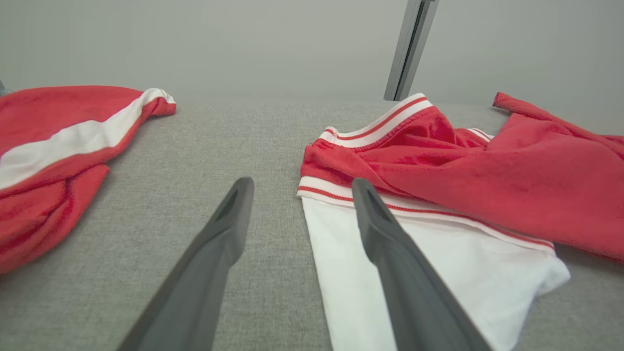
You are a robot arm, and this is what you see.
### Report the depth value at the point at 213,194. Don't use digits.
eight inches

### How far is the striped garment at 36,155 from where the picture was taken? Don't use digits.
seven inches

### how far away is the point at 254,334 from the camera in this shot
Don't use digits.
five inches

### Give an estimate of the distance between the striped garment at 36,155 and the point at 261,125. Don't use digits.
seven inches

